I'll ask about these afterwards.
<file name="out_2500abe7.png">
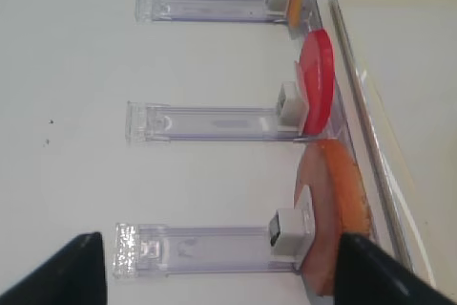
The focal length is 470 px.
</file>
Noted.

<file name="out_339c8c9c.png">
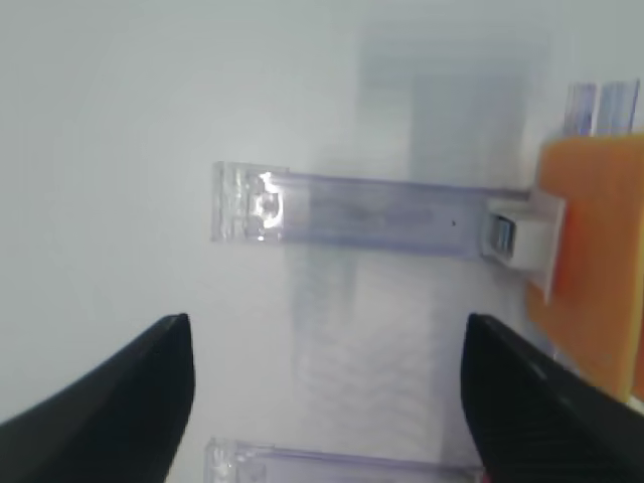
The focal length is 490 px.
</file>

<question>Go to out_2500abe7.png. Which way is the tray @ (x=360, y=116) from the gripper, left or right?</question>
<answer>right</answer>
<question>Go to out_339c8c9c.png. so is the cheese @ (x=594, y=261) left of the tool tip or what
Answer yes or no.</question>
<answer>no</answer>
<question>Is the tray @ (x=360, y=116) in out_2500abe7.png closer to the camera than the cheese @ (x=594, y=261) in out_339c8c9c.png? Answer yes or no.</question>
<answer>no</answer>
